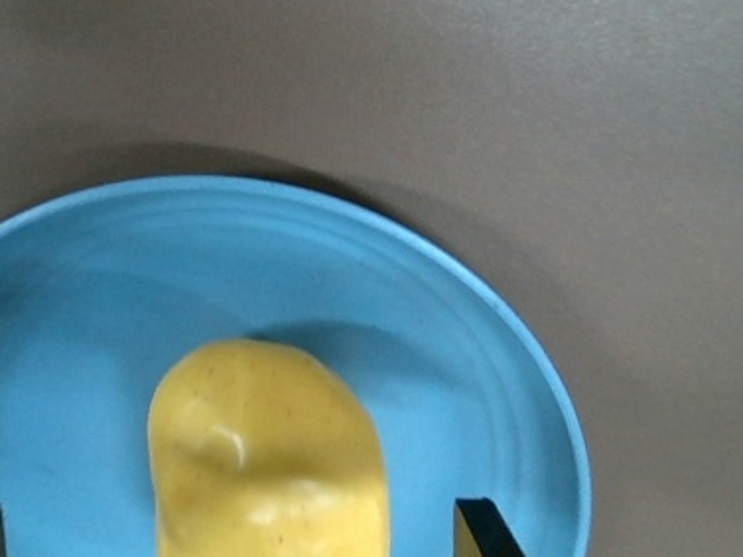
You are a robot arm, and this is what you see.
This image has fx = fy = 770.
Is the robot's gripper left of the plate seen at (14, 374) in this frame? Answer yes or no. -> no
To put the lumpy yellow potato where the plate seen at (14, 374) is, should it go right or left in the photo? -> left
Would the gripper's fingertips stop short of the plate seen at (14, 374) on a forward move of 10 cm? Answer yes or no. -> no
